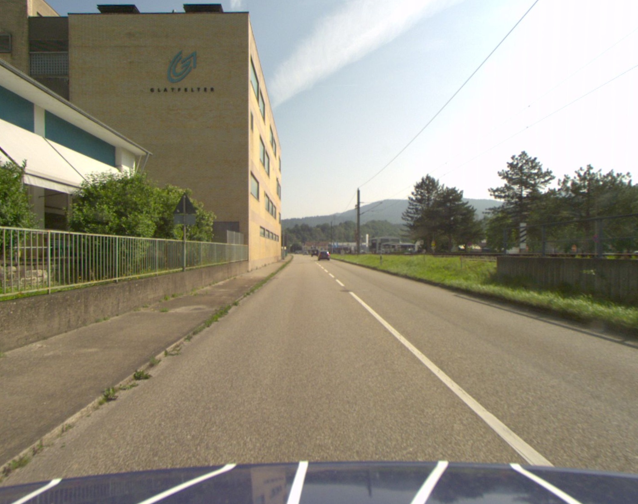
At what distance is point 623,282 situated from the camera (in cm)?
931

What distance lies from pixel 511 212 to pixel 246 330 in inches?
1764

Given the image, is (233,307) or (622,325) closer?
(622,325)

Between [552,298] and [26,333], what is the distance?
1182 centimetres

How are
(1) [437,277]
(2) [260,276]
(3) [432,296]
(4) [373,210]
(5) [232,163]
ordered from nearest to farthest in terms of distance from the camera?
(3) [432,296] → (1) [437,277] → (2) [260,276] → (5) [232,163] → (4) [373,210]

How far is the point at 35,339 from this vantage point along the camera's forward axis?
6.35 metres

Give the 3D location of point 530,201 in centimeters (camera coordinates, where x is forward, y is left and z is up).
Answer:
(4622, -2302, 552)

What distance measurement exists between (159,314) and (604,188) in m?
38.2

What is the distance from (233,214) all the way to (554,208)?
29223 mm

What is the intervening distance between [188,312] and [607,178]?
39160mm

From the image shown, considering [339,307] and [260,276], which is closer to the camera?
[339,307]

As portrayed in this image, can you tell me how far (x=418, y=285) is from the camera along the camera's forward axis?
62.0 ft

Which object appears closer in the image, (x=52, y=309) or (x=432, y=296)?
(x=52, y=309)

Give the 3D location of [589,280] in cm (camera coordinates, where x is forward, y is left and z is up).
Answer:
(991, -631, -66)

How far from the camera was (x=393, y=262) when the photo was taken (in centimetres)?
3057

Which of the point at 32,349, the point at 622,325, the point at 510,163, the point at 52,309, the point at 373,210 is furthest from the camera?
the point at 373,210

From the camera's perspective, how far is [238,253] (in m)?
25.3

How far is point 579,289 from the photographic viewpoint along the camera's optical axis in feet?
35.0

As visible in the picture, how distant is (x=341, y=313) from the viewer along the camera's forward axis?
437 inches

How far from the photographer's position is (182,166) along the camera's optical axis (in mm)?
29045

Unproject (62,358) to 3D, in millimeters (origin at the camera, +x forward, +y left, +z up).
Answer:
(6075, 3907, -1613)

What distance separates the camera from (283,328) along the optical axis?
8976 mm

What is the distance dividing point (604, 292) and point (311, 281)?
14.5 m
